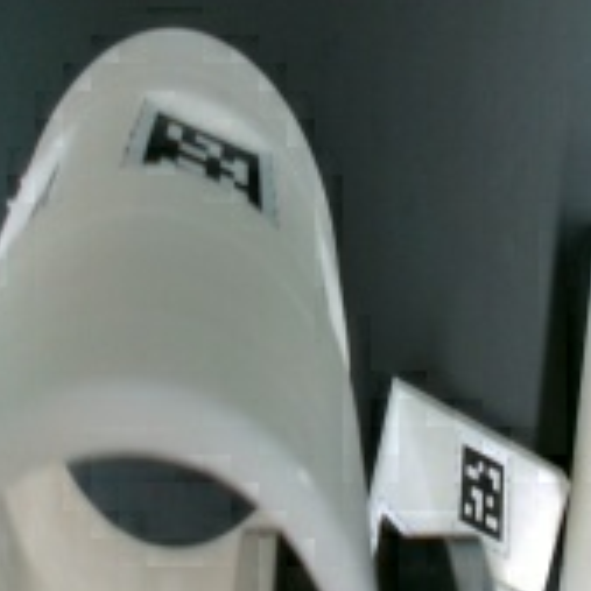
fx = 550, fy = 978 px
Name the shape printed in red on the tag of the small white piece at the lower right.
The tag's print is black and white, not red.
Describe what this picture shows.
A large white curved, hollow object with a black-and-white square-patterned tag stands next to a smaller flat white piece with a similar tag, against a dark grey surface.
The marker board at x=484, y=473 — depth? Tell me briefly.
About 24.9 cm from the camera.
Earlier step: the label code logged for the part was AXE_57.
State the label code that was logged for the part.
AXE_57
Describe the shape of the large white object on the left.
It is curved and hollow, with a rounded top end.
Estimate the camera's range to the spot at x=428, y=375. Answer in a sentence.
The camera is 25.9 cm from the spot at x=428, y=375.
